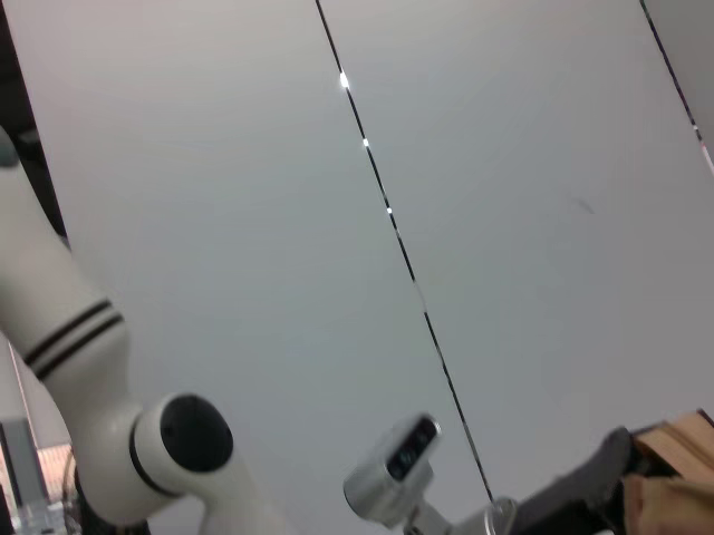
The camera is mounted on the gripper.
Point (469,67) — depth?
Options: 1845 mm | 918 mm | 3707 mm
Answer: 918 mm
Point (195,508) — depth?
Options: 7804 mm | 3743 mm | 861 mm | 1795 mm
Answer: 861 mm
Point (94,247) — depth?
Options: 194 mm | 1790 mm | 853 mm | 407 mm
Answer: 853 mm
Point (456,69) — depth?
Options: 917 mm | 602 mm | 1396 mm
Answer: 917 mm
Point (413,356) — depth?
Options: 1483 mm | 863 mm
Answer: 863 mm
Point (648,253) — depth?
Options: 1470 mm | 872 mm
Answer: 872 mm
